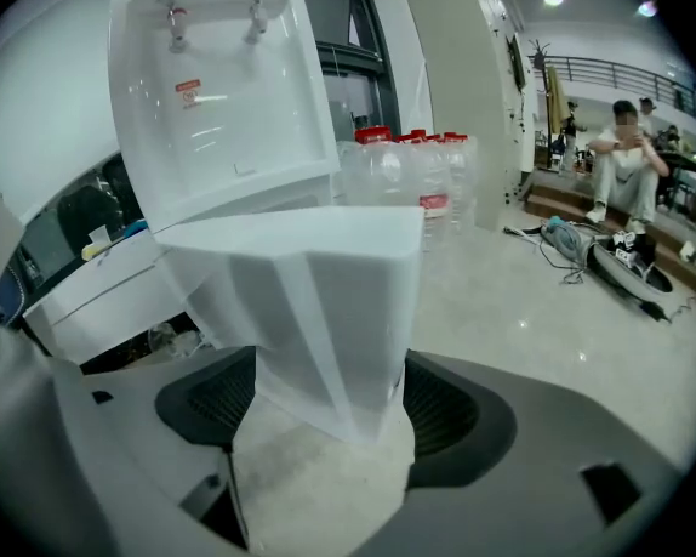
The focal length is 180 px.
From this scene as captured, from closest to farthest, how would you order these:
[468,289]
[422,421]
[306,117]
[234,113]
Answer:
[422,421], [234,113], [306,117], [468,289]

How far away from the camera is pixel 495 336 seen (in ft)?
1.37

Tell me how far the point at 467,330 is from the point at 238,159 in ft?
2.04

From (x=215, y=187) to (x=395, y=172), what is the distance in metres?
0.50

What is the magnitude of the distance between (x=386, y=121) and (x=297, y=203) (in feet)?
4.14

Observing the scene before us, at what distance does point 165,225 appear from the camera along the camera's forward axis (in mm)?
150

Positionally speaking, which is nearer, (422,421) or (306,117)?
(422,421)

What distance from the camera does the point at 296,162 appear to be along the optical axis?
0.817 feet

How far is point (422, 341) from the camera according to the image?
1.478ft

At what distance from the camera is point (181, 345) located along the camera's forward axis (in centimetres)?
41.0

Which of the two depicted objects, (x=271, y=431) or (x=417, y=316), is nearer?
(x=271, y=431)

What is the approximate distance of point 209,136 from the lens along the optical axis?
0.16m

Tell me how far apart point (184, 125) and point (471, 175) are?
3.628 ft

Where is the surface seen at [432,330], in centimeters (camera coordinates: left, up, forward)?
(-22.8, -14.2, 47.3)

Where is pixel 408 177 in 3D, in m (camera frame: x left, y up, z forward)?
(-0.203, 0.326, 0.542)

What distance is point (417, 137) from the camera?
59.9cm

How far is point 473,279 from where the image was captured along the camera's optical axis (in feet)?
1.99
